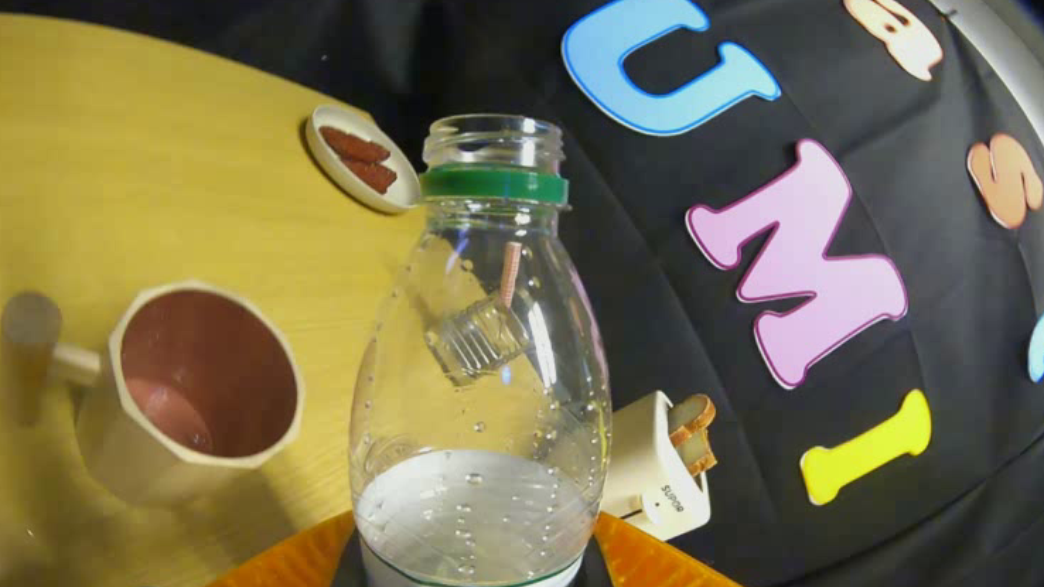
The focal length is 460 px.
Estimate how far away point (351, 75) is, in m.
0.80
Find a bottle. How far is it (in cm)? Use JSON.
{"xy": [481, 395], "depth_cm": 8.8}
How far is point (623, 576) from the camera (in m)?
0.10
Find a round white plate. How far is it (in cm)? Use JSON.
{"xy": [330, 115], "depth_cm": 64.0}
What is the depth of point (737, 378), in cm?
61.7
